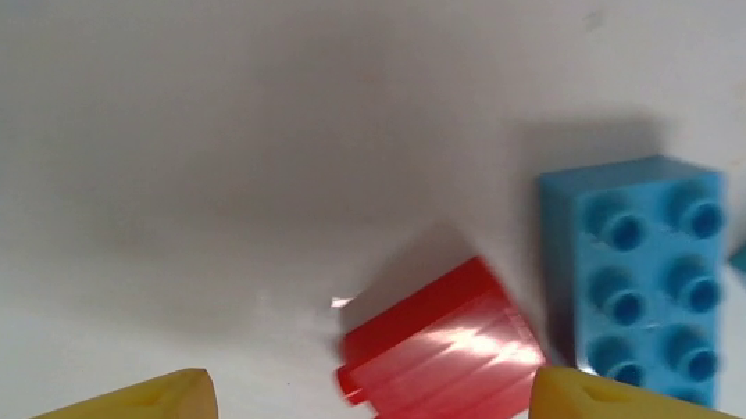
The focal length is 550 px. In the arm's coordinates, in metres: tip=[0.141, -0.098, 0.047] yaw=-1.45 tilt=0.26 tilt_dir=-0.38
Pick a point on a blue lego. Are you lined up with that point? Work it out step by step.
Blue lego: at (638, 278)
Where the gripper would land: (352, 308)
Offset right in the image ≈ 0.057 m
Offset up in the image ≈ 0.012 m
Image right, in the arm's axes = (cos(yaw), sin(yaw)) = (cos(-1.45), sin(-1.45)) = (0.121, -0.993)
Image up, in the arm's axes = (-sin(yaw), cos(yaw)) = (0.993, 0.121)
Move = offset right * image right + offset up * image up = 0.057 * (0.121, -0.993) + 0.012 * (0.993, 0.121) = (0.019, -0.055) m
Target = tip + move = (0.141, -0.098) + (0.019, -0.055) = (0.160, -0.153) m
Distance to move = sqrt(0.019^2 + (-0.055)^2) = 0.058 m
Lined up (within 0.02 m)? 0.058 >= 0.02, so no
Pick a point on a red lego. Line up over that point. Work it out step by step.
Red lego: at (439, 382)
Where the gripper would land: (352, 308)
Offset right in the image ≈ 0.018 m
Offset up in the image ≈ -0.012 m
Image right, in the arm's axes = (cos(yaw), sin(yaw)) = (cos(-1.45), sin(-1.45)) = (0.121, -0.993)
Image up, in the arm's axes = (-sin(yaw), cos(yaw)) = (0.993, 0.121)
Move = offset right * image right + offset up * image up = 0.018 * (0.121, -0.993) + (-0.012) * (0.993, 0.121) = (-0.010, -0.019) m
Target = tip + move = (0.141, -0.098) + (-0.010, -0.019) = (0.131, -0.117) m
Distance to move = sqrt((-0.010)^2 + (-0.019)^2) = 0.021 m
Lined up before the move (within 0.02 m)? 0.021 >= 0.02, so no
